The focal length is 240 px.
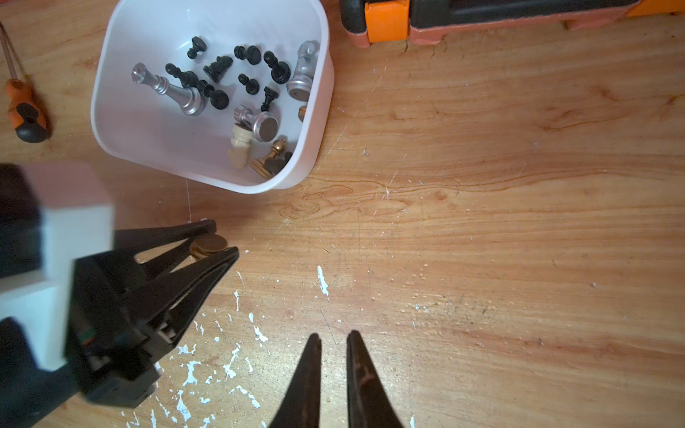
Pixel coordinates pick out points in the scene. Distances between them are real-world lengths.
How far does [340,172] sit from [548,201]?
178 mm

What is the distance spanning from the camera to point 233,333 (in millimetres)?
268

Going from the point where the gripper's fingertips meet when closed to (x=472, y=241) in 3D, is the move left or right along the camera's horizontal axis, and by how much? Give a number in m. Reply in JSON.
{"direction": "right", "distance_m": 0.119}

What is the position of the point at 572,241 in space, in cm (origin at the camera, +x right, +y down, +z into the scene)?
(18.8, 2.4, 19.0)

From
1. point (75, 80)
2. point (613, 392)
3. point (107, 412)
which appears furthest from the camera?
point (75, 80)

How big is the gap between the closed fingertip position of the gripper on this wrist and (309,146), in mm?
148

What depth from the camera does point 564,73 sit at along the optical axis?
0.197 m

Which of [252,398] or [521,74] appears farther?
[252,398]

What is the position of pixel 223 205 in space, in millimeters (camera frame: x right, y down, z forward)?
(-129, -3, 280)

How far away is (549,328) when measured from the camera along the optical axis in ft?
0.628

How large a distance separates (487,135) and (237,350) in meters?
0.322

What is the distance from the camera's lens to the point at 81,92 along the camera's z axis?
36.0 centimetres

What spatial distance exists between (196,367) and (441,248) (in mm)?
298

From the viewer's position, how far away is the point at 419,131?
0.225 metres

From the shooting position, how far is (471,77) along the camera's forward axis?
215 millimetres

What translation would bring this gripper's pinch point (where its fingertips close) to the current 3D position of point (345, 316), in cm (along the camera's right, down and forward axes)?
(0.9, 4.8, 14.1)

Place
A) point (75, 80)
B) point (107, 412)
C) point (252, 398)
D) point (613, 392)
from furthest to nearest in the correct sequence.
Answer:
point (75, 80), point (107, 412), point (252, 398), point (613, 392)

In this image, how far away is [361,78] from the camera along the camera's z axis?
0.242 metres

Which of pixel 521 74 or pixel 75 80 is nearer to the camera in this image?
pixel 521 74

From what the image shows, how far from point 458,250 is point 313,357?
176 mm

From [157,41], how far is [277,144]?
0.633 ft

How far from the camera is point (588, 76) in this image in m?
0.192

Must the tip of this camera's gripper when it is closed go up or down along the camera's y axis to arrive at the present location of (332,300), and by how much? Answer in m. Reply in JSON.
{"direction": "down", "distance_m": 0.034}

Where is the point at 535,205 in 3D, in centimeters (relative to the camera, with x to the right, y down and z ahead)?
(16.5, -0.3, 19.8)

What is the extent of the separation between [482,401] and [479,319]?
0.205 ft

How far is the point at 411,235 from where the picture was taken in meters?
0.223

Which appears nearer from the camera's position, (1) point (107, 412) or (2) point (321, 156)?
(2) point (321, 156)
